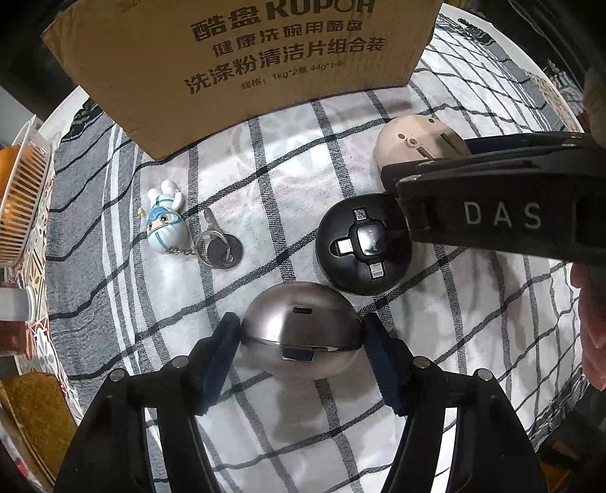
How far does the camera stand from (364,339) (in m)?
0.111

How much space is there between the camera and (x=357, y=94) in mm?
156

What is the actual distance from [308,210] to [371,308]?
7.1 cm

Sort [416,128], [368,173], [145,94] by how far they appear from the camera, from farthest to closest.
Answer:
[368,173], [416,128], [145,94]

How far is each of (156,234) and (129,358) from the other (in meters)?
0.103

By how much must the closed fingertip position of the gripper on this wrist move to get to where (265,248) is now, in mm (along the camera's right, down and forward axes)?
(-21, -40, 9)

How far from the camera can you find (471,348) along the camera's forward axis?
4.90 inches

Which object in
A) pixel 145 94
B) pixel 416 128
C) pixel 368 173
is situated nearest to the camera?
pixel 145 94

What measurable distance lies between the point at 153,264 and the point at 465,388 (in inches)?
7.15

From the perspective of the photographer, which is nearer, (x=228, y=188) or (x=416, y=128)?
(x=416, y=128)

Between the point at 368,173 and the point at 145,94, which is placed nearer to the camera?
the point at 145,94

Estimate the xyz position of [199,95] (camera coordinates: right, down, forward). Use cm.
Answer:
(-6.2, -10.0, 10.8)

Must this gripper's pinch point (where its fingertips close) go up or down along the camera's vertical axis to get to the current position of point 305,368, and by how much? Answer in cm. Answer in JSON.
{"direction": "down", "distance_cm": 1.8}

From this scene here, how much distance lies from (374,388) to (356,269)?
0.259 ft

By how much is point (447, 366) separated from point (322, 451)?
0.104 metres

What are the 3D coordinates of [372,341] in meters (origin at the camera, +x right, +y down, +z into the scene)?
(0.034, 0.039, 0.100)

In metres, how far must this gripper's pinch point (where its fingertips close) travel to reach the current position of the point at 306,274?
0.026

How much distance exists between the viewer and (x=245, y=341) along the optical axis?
113mm

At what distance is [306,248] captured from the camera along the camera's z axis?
13.9 centimetres

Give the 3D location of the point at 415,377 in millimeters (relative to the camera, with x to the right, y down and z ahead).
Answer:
(42, 44, 70)

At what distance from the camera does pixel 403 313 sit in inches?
5.16

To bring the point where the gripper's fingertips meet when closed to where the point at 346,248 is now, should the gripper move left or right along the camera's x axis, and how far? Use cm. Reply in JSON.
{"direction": "right", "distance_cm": 2.3}

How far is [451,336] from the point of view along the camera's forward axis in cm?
12.7

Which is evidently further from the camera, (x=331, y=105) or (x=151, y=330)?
(x=331, y=105)

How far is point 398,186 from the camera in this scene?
0.061 meters

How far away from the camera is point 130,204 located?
5.47 inches

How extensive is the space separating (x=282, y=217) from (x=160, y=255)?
0.087m
